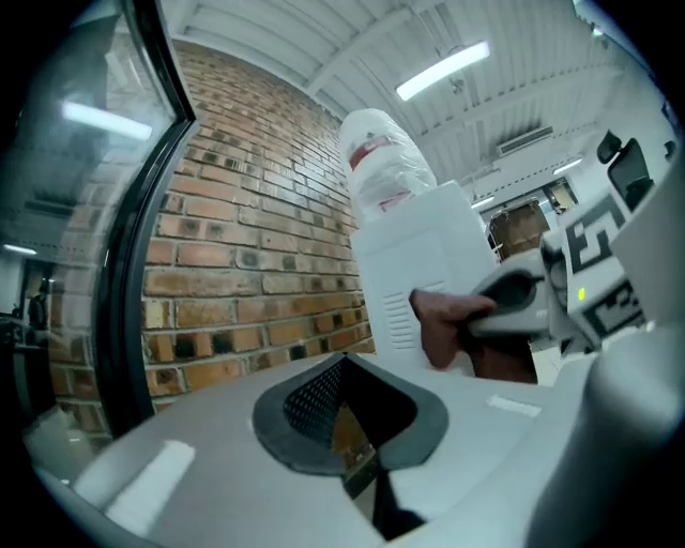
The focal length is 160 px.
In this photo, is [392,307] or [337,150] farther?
[337,150]

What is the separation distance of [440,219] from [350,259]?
408 millimetres

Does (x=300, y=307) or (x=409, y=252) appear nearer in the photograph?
(x=409, y=252)

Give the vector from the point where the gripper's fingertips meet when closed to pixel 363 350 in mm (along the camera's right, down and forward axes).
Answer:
(70, 220, 424)

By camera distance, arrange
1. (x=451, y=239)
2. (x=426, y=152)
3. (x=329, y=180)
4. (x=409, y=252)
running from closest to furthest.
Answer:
1. (x=451, y=239)
2. (x=409, y=252)
3. (x=329, y=180)
4. (x=426, y=152)

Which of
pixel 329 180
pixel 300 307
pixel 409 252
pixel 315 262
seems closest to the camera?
pixel 409 252

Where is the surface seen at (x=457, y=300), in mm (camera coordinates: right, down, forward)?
(129, 30, 155)

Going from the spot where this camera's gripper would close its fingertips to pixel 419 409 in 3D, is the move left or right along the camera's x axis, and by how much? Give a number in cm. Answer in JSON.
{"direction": "right", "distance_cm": 2.1}

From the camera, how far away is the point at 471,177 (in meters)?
2.725

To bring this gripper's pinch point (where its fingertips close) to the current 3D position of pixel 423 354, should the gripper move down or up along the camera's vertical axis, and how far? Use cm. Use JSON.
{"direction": "down", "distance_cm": 10.5}

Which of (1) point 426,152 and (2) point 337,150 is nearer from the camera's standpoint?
(2) point 337,150

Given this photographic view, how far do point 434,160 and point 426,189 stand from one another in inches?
122.37

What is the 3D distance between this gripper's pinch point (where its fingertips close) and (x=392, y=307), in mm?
238

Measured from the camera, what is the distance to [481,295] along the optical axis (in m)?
0.152

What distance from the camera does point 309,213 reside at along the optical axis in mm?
552

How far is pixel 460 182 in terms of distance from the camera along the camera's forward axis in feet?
9.543

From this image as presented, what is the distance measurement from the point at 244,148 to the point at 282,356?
64.8 cm

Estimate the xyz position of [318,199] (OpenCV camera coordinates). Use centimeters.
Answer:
(-9.1, -29.6, 61.5)

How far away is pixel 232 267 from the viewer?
1.044 ft

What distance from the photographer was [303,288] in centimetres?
44.2

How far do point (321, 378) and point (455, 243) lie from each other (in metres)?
0.291

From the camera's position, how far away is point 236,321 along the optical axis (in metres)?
0.292

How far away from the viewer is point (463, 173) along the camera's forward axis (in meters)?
2.663

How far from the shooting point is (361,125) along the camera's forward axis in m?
0.423

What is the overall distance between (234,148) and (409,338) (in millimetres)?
723

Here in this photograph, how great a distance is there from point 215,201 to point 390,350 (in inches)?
21.09

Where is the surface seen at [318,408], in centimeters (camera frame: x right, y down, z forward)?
(-1.2, 7.3, 7.2)
